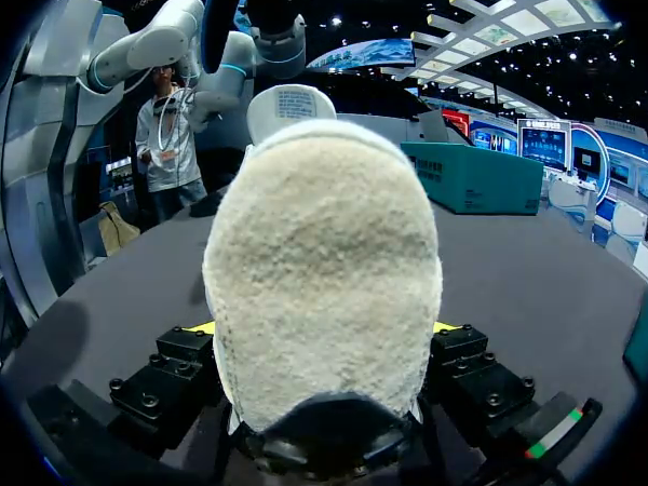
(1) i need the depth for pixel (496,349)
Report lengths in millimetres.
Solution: The distance between the lens and pixel (496,349) is 115 millimetres.
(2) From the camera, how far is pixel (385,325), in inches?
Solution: In this image, the depth of pixel (385,325) is roughly 2.1 inches.
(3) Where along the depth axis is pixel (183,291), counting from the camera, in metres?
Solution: In camera coordinates, pixel (183,291) has a depth of 0.192 metres.
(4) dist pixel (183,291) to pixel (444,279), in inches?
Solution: A string stretched from pixel (183,291) to pixel (444,279) would measure 10.2 inches.
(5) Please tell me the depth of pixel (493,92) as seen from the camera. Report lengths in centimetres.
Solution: Seen from the camera, pixel (493,92) lies at a depth of 395.4 centimetres.
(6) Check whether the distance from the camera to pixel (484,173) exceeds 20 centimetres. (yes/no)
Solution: yes
